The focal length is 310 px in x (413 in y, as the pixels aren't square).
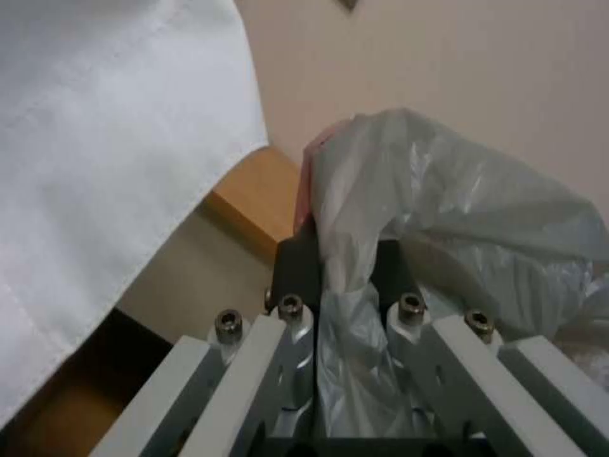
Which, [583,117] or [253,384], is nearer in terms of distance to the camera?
[253,384]

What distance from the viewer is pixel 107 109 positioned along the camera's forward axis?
0.214ft

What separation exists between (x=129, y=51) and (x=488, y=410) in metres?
0.097

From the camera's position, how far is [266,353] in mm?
80

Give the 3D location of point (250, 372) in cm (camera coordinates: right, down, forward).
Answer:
(-1.3, 2.6, 7.5)

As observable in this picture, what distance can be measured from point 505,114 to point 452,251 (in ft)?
2.127

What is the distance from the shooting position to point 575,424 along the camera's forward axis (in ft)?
0.215

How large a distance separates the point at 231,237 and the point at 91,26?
254mm

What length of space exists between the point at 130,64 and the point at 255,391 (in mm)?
61

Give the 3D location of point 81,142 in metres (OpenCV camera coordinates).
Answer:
(-0.046, -0.013, 0.063)

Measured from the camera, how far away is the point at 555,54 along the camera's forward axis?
611mm

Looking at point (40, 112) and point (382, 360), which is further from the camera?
point (382, 360)

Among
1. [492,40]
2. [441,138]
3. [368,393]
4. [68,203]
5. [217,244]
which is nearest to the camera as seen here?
[68,203]

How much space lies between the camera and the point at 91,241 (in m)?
0.062

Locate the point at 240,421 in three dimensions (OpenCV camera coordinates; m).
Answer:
(-0.013, 0.030, 0.065)

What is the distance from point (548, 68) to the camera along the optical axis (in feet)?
2.040

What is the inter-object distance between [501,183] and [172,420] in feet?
0.428

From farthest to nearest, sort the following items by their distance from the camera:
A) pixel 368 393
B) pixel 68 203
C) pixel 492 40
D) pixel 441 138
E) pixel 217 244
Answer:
pixel 492 40
pixel 217 244
pixel 441 138
pixel 368 393
pixel 68 203

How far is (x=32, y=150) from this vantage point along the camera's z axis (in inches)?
2.43

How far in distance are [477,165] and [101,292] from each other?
0.421 feet

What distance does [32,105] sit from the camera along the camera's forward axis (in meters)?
0.062

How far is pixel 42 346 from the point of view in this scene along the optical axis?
60mm

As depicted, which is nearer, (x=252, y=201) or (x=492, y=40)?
(x=252, y=201)
